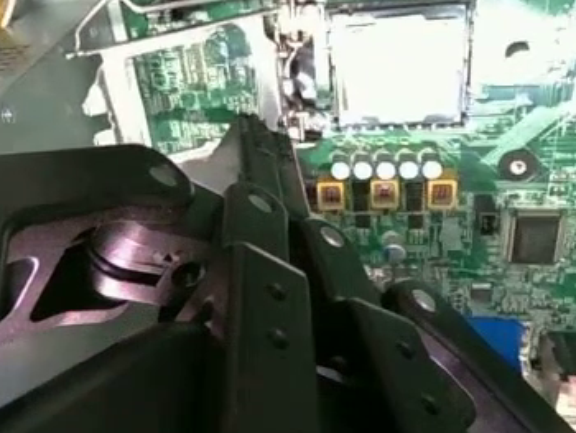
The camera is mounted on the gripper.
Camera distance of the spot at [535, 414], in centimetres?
11 cm

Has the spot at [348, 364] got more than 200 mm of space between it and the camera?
no

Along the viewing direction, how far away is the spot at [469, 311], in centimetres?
26 cm

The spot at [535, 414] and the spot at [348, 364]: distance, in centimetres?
3 cm

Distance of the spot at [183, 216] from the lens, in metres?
0.12 m

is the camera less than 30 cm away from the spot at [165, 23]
yes

